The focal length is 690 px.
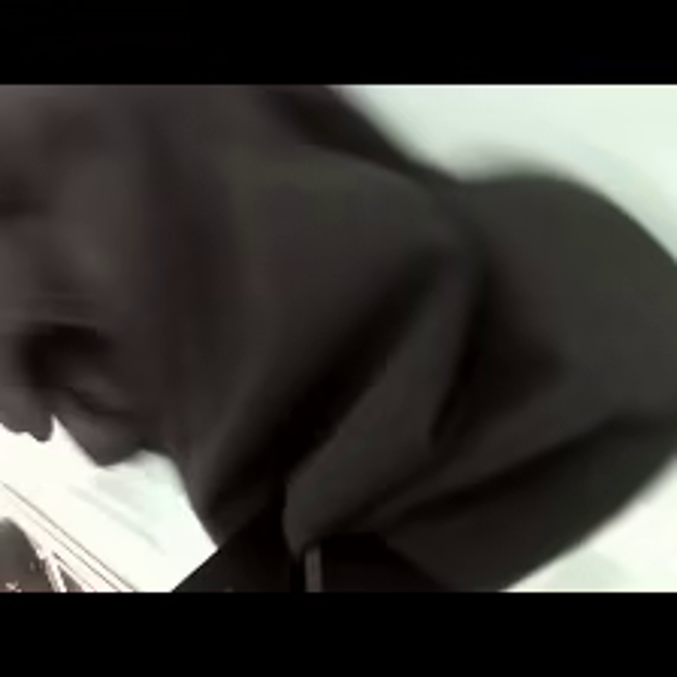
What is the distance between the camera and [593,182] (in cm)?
15.2

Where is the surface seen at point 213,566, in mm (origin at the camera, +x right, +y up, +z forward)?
(-16, -39, 140)

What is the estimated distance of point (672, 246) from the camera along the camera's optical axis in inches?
5.73

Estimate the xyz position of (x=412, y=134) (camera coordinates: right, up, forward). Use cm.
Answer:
(3.1, 6.3, 18.1)

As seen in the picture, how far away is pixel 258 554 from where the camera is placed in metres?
0.148

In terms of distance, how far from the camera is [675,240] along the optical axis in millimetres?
144

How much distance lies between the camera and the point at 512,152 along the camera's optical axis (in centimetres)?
16.4

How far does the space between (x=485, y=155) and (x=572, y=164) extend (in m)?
0.022

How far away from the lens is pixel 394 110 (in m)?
0.182

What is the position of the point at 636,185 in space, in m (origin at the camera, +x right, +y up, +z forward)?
(0.072, 0.040, 0.146)

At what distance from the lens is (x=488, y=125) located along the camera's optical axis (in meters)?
0.165

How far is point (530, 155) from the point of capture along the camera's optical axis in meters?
0.161

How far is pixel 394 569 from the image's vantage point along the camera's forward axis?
14.1 cm
